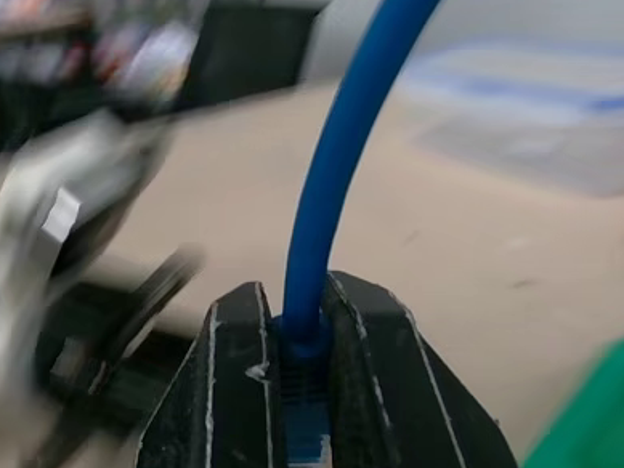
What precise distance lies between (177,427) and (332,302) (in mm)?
28

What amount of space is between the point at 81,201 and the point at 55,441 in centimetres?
10.5

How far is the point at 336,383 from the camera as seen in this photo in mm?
81

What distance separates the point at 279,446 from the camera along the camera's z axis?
61 millimetres

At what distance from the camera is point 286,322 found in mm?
86

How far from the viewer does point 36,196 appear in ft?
0.66

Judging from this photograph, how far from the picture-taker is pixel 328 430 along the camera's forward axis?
0.291 feet

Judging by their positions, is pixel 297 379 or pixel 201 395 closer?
pixel 201 395

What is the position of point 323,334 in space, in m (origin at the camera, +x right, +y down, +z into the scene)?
(0.001, 0.014, 0.086)

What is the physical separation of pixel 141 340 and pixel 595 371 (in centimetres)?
16.4

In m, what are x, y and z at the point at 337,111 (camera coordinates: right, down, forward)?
(0.003, -0.015, 0.075)

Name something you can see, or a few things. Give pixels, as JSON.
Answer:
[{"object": "blue cable", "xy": [356, 95]}]

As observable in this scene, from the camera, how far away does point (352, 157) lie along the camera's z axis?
0.08 meters

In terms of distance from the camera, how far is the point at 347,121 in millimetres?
75

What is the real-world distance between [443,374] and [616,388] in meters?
0.15

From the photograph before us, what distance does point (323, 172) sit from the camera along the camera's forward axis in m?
0.08
